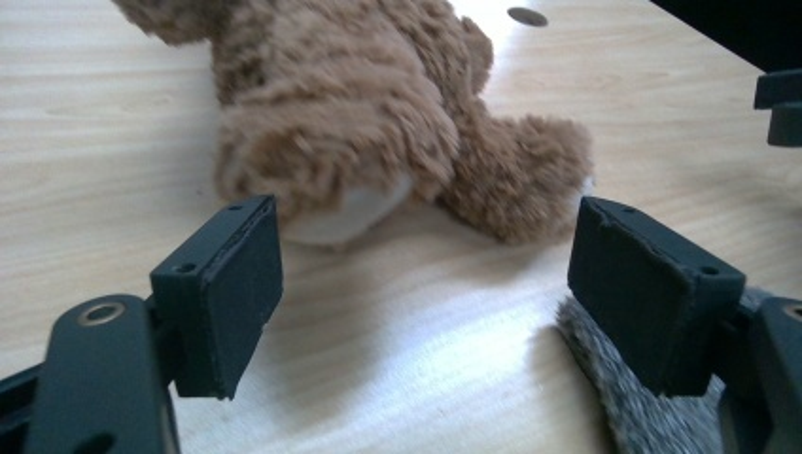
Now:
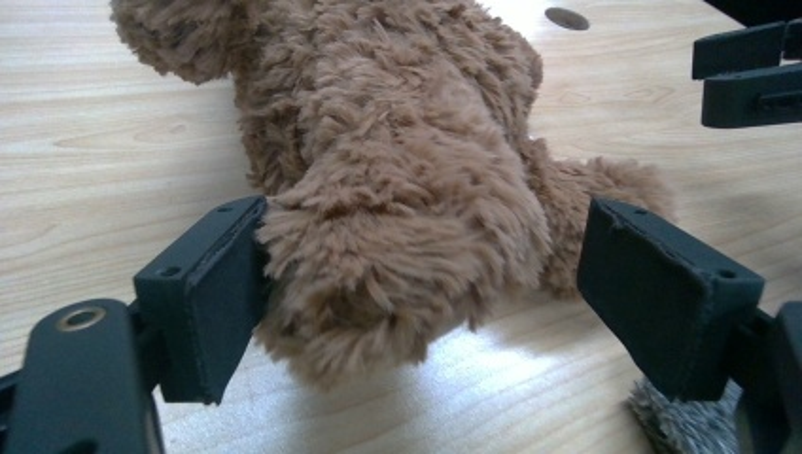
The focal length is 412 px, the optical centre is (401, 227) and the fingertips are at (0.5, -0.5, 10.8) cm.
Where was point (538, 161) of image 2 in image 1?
[474, 115]
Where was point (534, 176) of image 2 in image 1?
[469, 127]
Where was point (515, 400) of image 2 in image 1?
[458, 323]
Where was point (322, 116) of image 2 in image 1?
[277, 55]
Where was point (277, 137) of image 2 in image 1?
[244, 85]
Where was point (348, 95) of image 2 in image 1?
[298, 37]
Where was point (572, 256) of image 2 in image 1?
[502, 194]
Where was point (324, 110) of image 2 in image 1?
[279, 51]
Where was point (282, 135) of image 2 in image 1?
[249, 83]
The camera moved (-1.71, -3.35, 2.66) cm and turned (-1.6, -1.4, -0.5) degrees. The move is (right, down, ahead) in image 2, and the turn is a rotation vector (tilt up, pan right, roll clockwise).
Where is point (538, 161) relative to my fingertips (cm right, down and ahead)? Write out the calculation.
In image 1: (474, 115)
Lens distortion: small
With the camera's turn undone = (474, 115) rotated by (1.6, 1.4, 0.5) degrees = (486, 103)
Disparity in y = 103 - 161 = -58 px
Pixels from centre = 103 - 227 = -124 px
Depth = (focal length * move down - pixels from centre * move ahead) / disparity = (412 * (-3.35) - (-124) * 2.66) / (-58) = (-1380.2 - (-329.84)) / (-58) = -1050.36 / (-58) = 18.1 cm
Right of the camera = (x - centre x) * depth / focal length = (538 - 401) * 18.1 / 412 = 6.0 cm
Down from the camera = (y - centre y) * depth / focal length = (161 - 227) * 18.1 / 412 = -2.9 cm
Offset = (right, down, depth) - fingertips = (6.0, -2.9, 18.1) - (0.5, -0.5, 10.8) = (5.5, -2.4, 7.3) cm
Between the fingers? no
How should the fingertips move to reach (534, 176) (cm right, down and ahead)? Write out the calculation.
In image 1: (469, 127)
Lens distortion: small
With the camera's turn undone = (469, 127) rotated by (1.6, 1.4, 0.5) degrees = (481, 115)
Disparity in y = 115 - 176 = -61 px
Pixels from centre = 115 - 227 = -112 px
Depth = (focal length * move down - pixels from centre * move ahead) / disparity = (412 * (-3.35) - (-112) * 2.66) / (-61) = (-1380.2 - (-297.92)) / (-61) = -1082.28 / (-61) = 17.7 cm
Right of the camera = (x - centre x) * depth / focal length = (534 - 401) * 17.7 / 412 = 5.7 cm
Down from the camera = (y - centre y) * depth / focal length = (176 - 227) * 17.7 / 412 = -2.2 cm
Offset = (right, down, depth) - fingertips = (5.7, -2.2, 17.7) - (0.5, -0.5, 10.8) = (5.2, -1.7, 6.9) cm
Between the fingers? no
